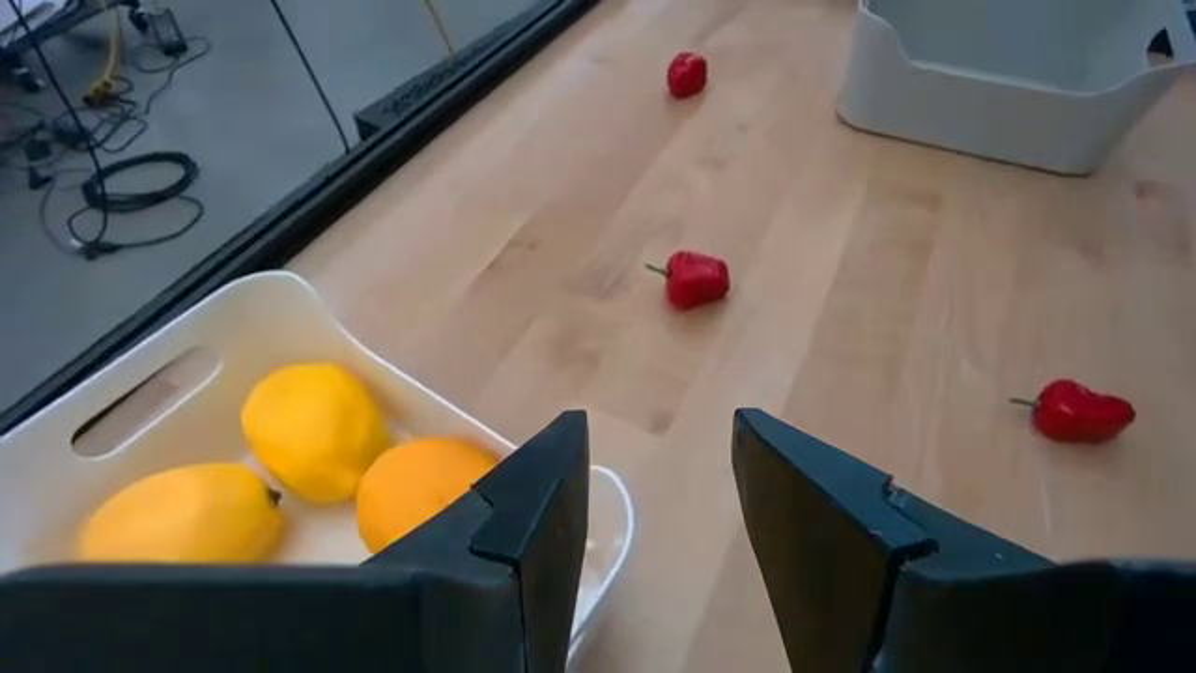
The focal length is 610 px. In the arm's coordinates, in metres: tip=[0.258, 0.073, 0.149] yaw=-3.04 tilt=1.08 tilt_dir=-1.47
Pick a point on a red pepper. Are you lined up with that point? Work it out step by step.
Red pepper: pixel (1081, 417)
Going straight down, the gripper lands at: (627, 671)
Error right in the image ≈ 0.206 m
Error up in the image ≈ 0.097 m
Image right, in the arm's axes = (cos(yaw), sin(yaw)) = (cos(-3.04), sin(-3.04)) = (-0.995, -0.101)
Image up, in the arm's axes = (-sin(yaw), cos(yaw)) = (0.101, -0.995)
Move = error right × image right + error up × image up = 0.206 × (-0.995, -0.101) + 0.097 × (0.101, -0.995) = (-0.195, -0.117) m
Target = tip + move = (0.258, 0.073) + (-0.195, -0.117) = (0.063, -0.044) m
Length of the move = √((-0.195)² + (-0.117)²) = 0.227 m
Lined up (within 0.02 m)? 0.227 ≥ 0.02, so no
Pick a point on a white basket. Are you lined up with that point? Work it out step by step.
White basket: pixel (1028, 101)
Going straight down, the gripper lands at: (627, 671)
Error right in the image ≈ 0.260 m
Error up in the image ≈ 0.310 m
Image right, in the arm's axes = (cos(yaw), sin(yaw)) = (cos(-3.04), sin(-3.04)) = (-0.995, -0.101)
Image up, in the arm's axes = (-sin(yaw), cos(yaw)) = (0.101, -0.995)
Move = error right × image right + error up × image up = 0.260 × (-0.995, -0.101) + 0.310 × (0.101, -0.995) = (-0.227, -0.335) m
Target = tip + move = (0.258, 0.073) + (-0.227, -0.335) = (0.031, -0.262) m
Length of the move = √((-0.227)² + (-0.335)²) = 0.405 m
Lined up (within 0.02 m)? 0.405 ≥ 0.02, so no
